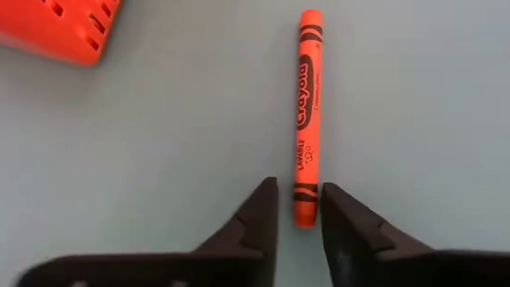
1. Please estimate the real-world length of the single orange crayon, taking its longest visible dimension.
Roughly 83 millimetres at its longest.
